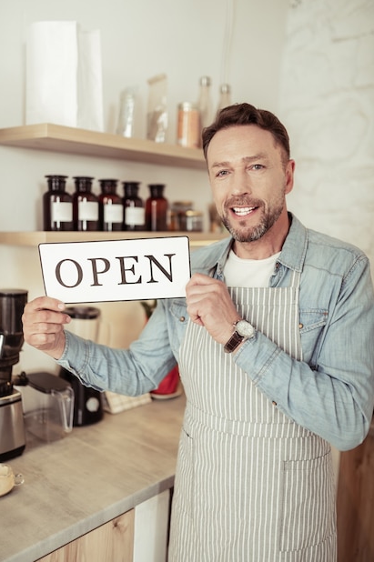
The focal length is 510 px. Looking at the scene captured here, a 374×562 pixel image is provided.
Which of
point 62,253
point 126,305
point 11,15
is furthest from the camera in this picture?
point 126,305

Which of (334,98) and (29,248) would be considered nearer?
(29,248)

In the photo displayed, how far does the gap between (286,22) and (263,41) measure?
163mm

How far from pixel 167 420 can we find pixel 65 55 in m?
1.21

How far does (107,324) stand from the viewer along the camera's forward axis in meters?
1.93

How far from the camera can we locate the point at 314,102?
92.1 inches

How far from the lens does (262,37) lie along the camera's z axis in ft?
7.83

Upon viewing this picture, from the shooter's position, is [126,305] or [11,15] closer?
[11,15]

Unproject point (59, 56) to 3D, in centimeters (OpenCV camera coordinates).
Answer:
(-37, -65, 149)

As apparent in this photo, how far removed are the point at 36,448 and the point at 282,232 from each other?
941 millimetres

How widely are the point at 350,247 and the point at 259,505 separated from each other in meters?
0.60

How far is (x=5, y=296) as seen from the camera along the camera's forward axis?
1.44 metres

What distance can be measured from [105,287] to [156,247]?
0.14 m

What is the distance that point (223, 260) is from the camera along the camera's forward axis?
4.23 feet

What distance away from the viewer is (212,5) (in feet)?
7.16

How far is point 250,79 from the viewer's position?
7.84 feet

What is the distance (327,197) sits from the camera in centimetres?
231

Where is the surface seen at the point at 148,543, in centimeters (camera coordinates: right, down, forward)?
(-10, 70, 137)

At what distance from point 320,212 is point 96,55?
1236 mm

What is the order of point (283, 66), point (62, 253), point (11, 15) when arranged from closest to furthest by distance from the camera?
point (62, 253) → point (11, 15) → point (283, 66)

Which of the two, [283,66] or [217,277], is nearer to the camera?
[217,277]

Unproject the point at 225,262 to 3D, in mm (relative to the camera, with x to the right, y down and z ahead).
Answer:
(97, -47, 1298)

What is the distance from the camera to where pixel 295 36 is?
94.9 inches
